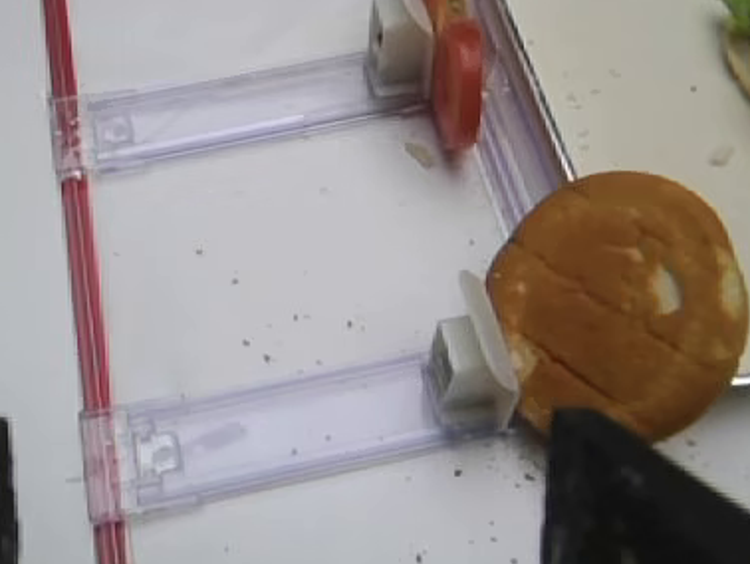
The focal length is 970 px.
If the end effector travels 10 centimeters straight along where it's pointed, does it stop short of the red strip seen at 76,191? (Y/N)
Y
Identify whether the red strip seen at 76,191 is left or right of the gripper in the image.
left
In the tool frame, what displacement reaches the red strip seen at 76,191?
left by 7.8 centimeters, down by 4.9 centimeters, forward by 27.1 centimeters
